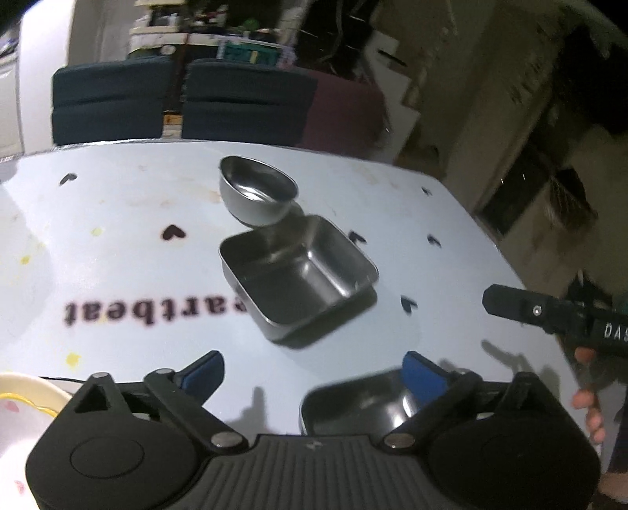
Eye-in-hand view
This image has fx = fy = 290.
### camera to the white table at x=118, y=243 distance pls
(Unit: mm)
I'd say 249 millimeters.

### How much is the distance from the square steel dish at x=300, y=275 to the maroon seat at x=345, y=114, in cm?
I get 175.2 centimeters.

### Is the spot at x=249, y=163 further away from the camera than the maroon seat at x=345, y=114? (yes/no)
no

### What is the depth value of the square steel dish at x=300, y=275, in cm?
Roughly 29.5 centimeters from the viewpoint.

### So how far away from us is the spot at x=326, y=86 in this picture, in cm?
144.5 centimeters.

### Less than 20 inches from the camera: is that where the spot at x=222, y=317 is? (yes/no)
yes

